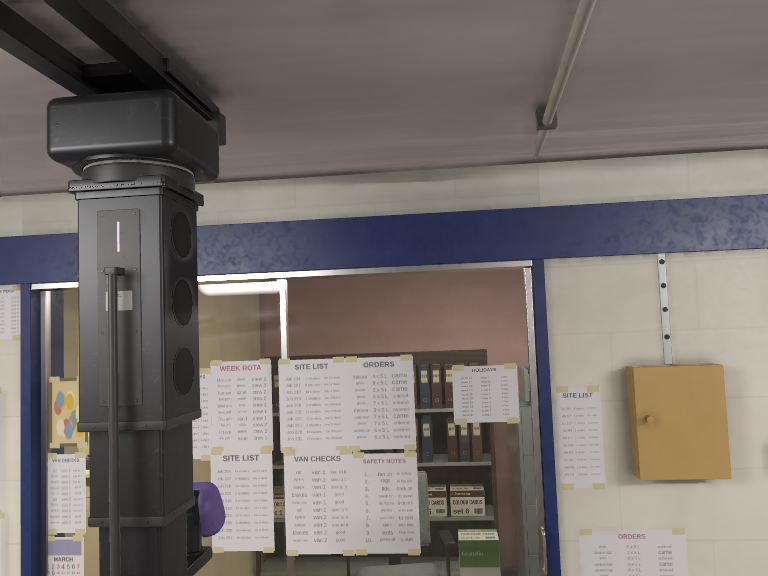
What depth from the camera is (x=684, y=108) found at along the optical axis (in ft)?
4.898

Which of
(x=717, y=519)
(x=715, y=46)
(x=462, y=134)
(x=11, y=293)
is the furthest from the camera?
(x=11, y=293)

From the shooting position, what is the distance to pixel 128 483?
3.414 ft

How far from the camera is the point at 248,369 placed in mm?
2029

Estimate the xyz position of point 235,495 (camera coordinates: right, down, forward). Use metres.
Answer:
(-0.468, 0.654, 2.008)

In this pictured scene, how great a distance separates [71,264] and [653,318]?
1.809 metres

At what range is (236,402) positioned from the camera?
2027 millimetres

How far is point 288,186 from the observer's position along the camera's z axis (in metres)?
2.003

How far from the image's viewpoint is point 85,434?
2.069 meters

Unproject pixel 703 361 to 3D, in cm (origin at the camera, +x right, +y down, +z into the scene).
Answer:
(92.5, 21.3, 184.5)

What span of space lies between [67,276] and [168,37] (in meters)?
1.261

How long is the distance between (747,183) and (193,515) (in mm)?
1735

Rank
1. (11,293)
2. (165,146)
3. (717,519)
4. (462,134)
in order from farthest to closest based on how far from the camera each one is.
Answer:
(11,293), (717,519), (462,134), (165,146)

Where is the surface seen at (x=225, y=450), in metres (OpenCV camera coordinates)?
(-0.503, 0.515, 2.021)

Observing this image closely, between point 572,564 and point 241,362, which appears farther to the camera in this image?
point 241,362

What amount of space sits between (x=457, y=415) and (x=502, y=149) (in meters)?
0.791

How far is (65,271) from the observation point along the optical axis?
2.047m

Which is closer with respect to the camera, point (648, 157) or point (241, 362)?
point (648, 157)

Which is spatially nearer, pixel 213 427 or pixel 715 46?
pixel 715 46

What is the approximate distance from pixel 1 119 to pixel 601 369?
1.656 m

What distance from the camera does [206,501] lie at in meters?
1.291

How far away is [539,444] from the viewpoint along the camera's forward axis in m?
1.879

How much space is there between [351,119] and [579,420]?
108.8 centimetres
